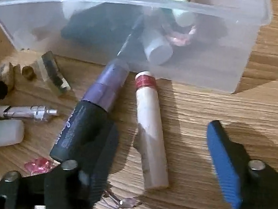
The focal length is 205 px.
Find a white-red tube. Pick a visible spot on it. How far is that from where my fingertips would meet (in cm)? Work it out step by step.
Where the fingertips would meet: pixel (163, 131), depth ~ 12.9 cm
White-red tube: pixel (150, 137), depth ~ 12.1 cm
Ahead = object depth - fingertip depth = 12.1 - 12.9 = -0.8 cm
Right of the fingertips ~ -0.8 cm
Down from the fingertips ~ 0.1 cm
Straight-line distance = sqrt(ahead**2 + right**2 + down**2) = sqrt((-0.8)**2 + (-0.8)**2 + 0.1**2) = 1.1 cm
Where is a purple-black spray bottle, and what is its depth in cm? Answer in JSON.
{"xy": [95, 107], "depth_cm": 12.8}
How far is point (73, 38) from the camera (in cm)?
15.8
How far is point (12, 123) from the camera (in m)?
0.14
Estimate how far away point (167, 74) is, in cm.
15.5
